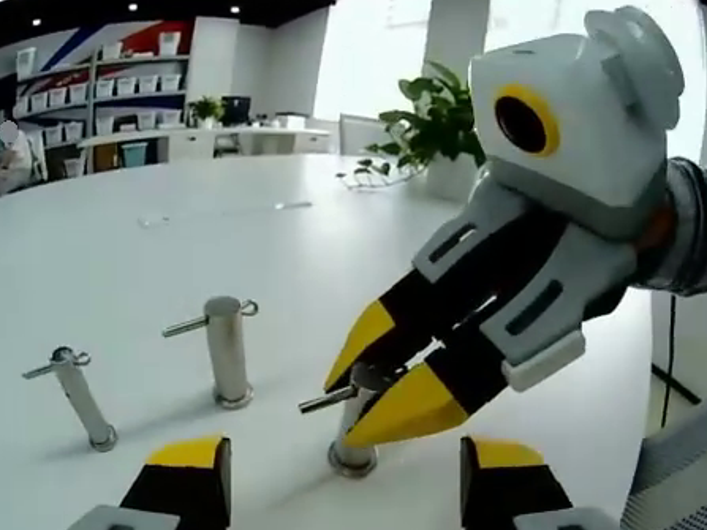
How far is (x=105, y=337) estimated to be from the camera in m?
0.199

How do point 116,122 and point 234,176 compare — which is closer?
point 234,176

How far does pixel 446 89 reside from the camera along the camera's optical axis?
2.453 feet

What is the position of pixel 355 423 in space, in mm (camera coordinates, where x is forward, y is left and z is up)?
(125, -1, -64)

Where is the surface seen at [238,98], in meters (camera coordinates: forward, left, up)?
(3.288, 1.260, 1.894)

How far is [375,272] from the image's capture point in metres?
0.367

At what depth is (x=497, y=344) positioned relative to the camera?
0.109 meters

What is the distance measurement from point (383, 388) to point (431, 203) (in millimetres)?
694

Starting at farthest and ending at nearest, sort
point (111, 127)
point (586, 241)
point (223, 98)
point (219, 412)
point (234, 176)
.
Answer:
point (111, 127) > point (223, 98) > point (234, 176) > point (219, 412) > point (586, 241)

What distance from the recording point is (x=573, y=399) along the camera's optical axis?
21.5 cm

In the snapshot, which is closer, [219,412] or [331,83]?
[219,412]

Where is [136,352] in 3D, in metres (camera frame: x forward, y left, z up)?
(0.196, 0.153, -0.059)

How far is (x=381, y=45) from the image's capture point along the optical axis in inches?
129.42

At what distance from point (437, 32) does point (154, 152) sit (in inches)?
146.82

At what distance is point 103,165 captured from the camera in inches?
136.96

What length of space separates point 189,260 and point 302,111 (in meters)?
4.896

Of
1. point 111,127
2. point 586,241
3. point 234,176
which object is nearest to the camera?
point 586,241

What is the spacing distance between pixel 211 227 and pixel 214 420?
1.070ft

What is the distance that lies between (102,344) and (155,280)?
102 mm

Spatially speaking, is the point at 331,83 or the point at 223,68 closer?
the point at 331,83

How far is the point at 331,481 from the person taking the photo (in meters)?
0.141

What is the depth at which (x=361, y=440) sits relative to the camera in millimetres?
119

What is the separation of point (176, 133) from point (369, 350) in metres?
2.907
